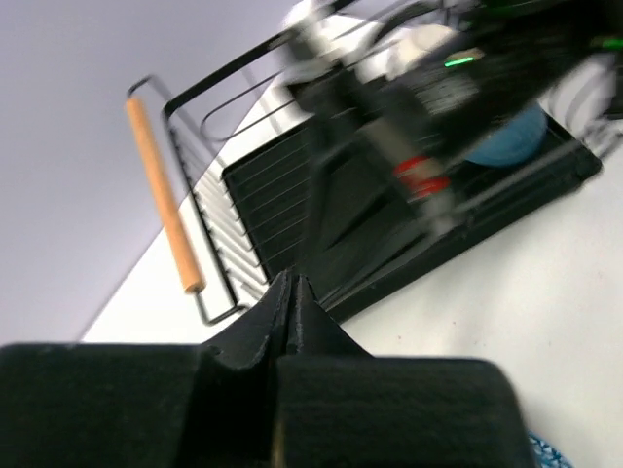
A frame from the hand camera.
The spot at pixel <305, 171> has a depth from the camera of 56.0 cm.
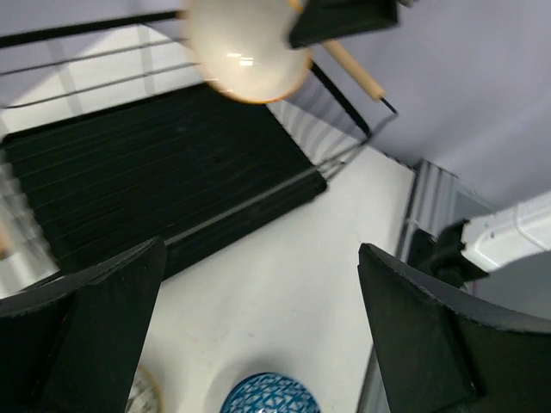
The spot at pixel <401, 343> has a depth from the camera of 9.8 cm.
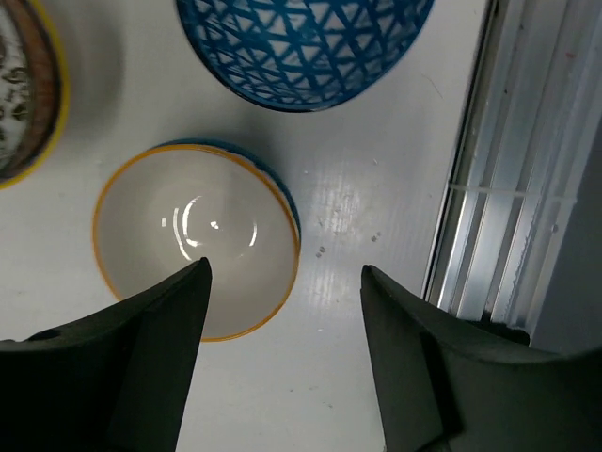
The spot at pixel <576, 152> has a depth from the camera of 26.8 cm.
